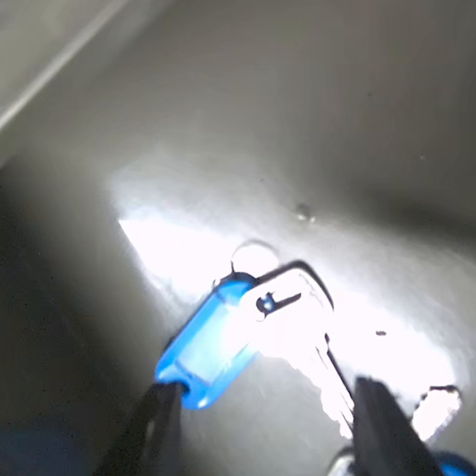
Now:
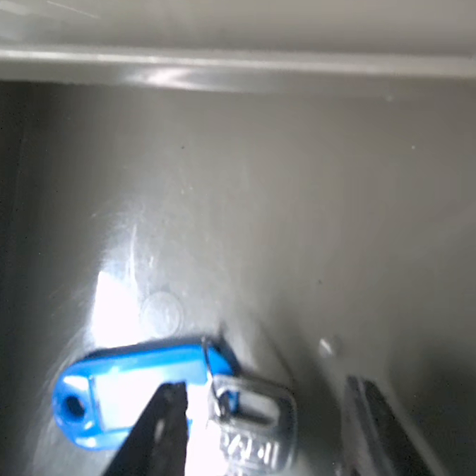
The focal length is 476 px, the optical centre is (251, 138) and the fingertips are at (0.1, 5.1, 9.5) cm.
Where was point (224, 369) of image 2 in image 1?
[246, 288]
